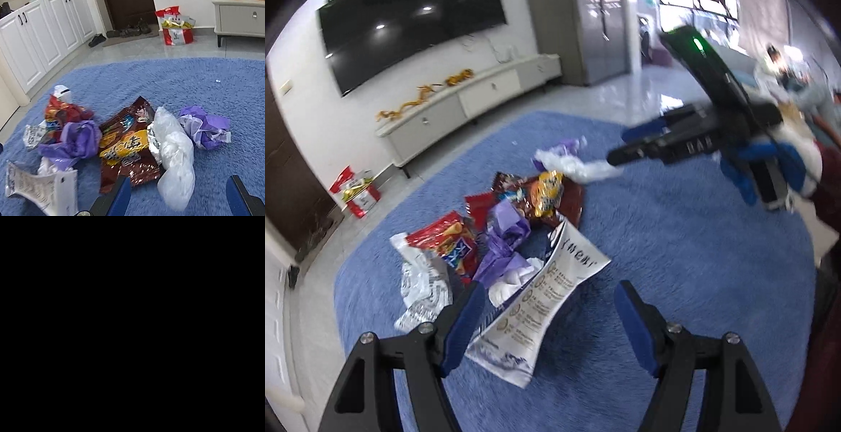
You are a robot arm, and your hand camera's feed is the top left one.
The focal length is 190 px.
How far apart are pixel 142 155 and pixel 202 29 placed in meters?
1.774

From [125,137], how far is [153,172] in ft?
0.166

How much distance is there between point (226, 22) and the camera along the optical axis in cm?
124.6

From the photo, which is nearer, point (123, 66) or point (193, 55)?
point (123, 66)

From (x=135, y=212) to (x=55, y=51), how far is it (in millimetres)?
2334

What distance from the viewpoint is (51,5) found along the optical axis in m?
1.933

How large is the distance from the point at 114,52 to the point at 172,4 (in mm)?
810

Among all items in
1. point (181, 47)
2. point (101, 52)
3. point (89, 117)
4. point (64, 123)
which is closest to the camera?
point (64, 123)

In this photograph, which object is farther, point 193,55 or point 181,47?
point 181,47

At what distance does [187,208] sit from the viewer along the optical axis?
0.490ft

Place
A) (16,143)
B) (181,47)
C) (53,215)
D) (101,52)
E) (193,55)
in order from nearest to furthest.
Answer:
1. (53,215)
2. (16,143)
3. (193,55)
4. (181,47)
5. (101,52)

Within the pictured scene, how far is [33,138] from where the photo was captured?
0.274 metres

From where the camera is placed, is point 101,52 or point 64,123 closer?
point 64,123

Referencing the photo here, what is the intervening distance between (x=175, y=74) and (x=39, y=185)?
270 mm

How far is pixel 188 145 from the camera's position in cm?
16.6

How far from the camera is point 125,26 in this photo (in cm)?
268.3

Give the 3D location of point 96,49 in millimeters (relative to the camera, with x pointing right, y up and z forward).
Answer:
(-508, 772, 2421)

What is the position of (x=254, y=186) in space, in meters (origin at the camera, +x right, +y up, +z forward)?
(0.111, -0.072, 0.138)

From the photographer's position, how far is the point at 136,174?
18.5 centimetres

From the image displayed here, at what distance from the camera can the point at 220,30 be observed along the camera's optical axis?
130.9 centimetres

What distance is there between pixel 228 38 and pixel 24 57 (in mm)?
2063

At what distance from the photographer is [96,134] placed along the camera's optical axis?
0.738 feet

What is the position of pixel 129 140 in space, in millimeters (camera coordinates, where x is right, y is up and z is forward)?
(-3, -34, 197)
